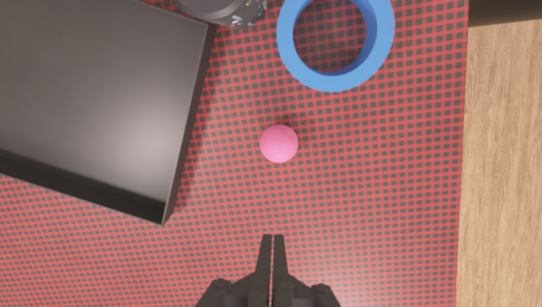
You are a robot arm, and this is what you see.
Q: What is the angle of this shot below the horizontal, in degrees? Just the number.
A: 70
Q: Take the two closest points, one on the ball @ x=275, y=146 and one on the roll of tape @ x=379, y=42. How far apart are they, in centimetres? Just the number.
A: 5.1
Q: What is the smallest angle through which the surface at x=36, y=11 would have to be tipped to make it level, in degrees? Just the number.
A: 0
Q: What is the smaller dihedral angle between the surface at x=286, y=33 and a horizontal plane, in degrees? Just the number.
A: 0
